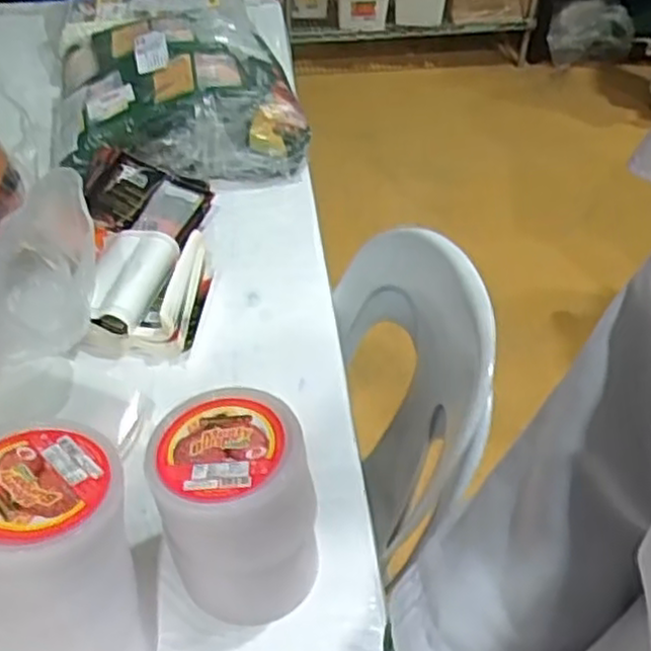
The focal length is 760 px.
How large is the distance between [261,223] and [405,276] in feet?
0.854

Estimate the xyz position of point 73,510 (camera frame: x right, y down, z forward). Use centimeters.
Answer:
(-16.2, 11.9, 48.0)

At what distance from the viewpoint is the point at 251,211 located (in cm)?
108.3

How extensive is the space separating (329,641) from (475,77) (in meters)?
2.533

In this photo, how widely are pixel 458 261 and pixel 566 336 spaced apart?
1.218 m

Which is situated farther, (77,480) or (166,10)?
(166,10)

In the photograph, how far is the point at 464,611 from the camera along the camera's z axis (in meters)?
0.378

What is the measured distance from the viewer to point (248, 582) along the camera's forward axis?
588mm

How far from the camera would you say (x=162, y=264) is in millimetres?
902

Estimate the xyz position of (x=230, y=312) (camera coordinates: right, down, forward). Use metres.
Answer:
(-0.116, -0.016, 0.917)

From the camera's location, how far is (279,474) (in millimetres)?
543

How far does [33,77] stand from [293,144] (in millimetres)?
641

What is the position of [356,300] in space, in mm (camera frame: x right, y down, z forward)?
(40, -33, 972)

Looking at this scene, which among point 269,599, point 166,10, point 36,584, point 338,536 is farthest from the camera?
point 166,10

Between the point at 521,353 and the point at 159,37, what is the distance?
45.76 inches

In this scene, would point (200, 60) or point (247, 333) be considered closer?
point (247, 333)

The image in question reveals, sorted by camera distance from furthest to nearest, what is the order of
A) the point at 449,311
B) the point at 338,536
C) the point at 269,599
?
1. the point at 449,311
2. the point at 338,536
3. the point at 269,599

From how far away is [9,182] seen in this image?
0.966 m

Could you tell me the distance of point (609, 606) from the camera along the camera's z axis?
1.141 feet

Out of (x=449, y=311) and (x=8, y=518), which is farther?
(x=449, y=311)

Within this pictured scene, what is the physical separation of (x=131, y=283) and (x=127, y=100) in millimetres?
332

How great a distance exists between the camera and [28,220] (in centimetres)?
79.7

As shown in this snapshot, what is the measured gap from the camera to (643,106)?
266.4 cm
